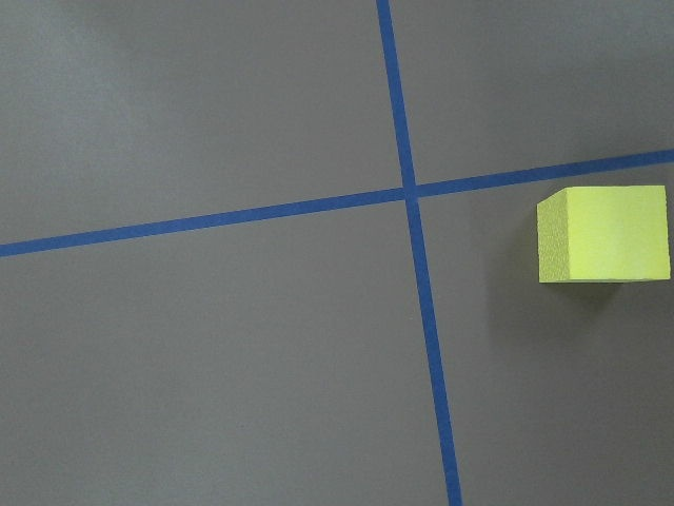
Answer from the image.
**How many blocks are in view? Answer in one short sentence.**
There is one block in view.

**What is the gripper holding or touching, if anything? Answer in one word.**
Nothing

**Say the depth of the surface at (454, 108). Use a full sentence.**
From where the picture was taken, the surface at (454, 108) is about 38.6 cm away.

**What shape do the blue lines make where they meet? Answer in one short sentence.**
The blue lines make a cross.

